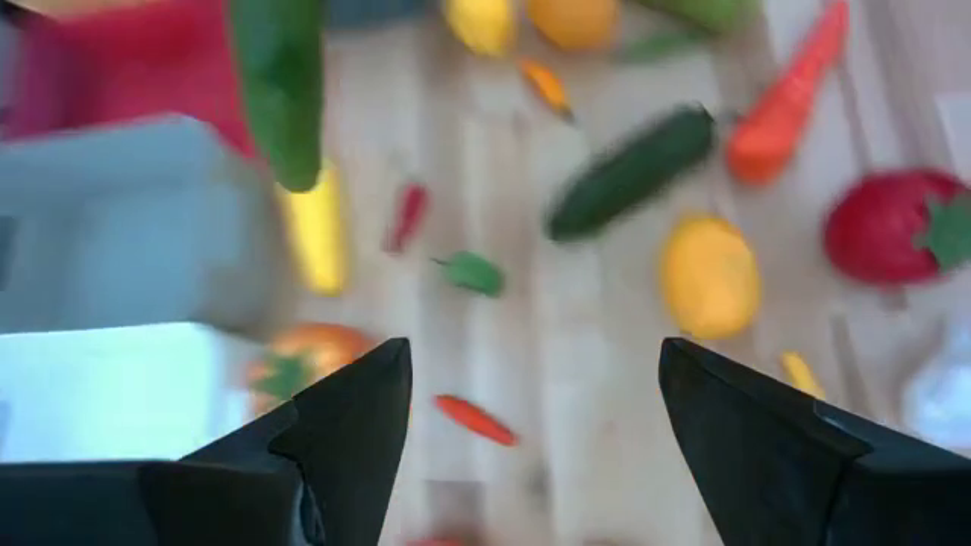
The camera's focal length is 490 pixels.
In the direction the gripper is pointing, how far off is the green cucumber seen at [628, 175]? -> ~21.8 centimeters
For alignment with the green cucumber seen at [628, 175], what lateral step should the arm take? -> 7.7 centimeters right
As viewed from the wrist camera, by how much is the green cucumber seen at [628, 175] above or below the gripper's line? -> 1.1 centimeters up
